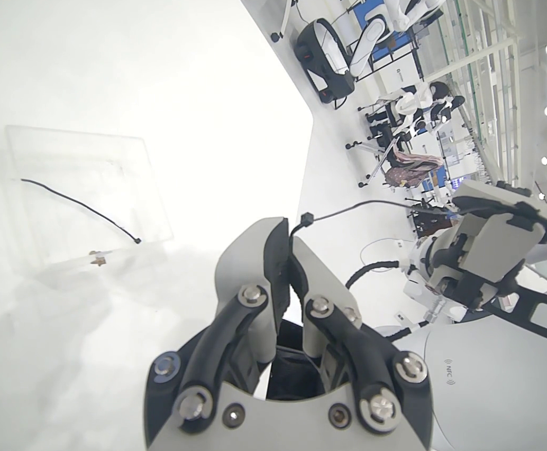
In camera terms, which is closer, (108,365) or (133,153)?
(108,365)

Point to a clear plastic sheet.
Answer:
(145, 170)

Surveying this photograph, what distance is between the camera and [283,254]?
0.386 ft

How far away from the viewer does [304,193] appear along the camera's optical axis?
78.22 inches

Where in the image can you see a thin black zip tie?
(355,206)

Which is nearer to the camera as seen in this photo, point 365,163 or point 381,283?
point 381,283

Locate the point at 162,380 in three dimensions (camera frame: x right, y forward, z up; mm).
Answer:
(-31, 68, -43)

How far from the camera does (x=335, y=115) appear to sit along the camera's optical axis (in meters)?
2.850

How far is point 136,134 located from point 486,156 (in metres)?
6.219

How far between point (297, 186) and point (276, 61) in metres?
0.304

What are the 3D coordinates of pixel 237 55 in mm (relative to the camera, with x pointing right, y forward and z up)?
(-63, 455, 300)

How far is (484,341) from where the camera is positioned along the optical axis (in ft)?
1.203

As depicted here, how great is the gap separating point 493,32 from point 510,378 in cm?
593.7

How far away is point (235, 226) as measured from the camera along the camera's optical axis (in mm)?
349

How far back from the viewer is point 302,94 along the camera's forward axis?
230.3 centimetres

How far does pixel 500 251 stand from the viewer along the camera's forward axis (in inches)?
4.46

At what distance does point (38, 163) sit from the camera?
197 mm

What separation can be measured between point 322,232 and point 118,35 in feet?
6.277

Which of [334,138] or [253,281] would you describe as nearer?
[253,281]
